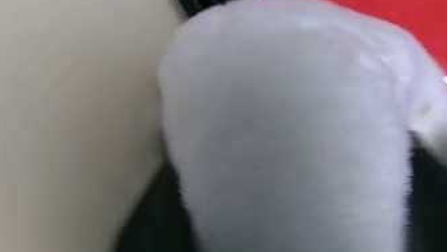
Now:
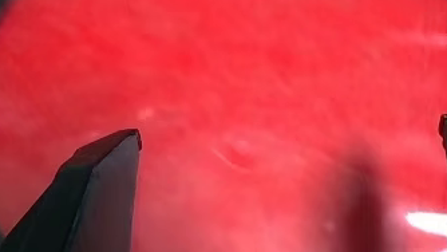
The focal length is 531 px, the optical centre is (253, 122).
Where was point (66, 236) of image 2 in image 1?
on the gripper
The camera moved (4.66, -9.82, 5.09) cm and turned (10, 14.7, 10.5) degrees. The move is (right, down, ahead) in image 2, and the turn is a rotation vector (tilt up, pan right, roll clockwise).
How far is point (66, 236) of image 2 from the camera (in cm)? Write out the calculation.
Match in image 1: it moves with the camera, so can't triangulate
Estimated depth ≈ 6.8 cm
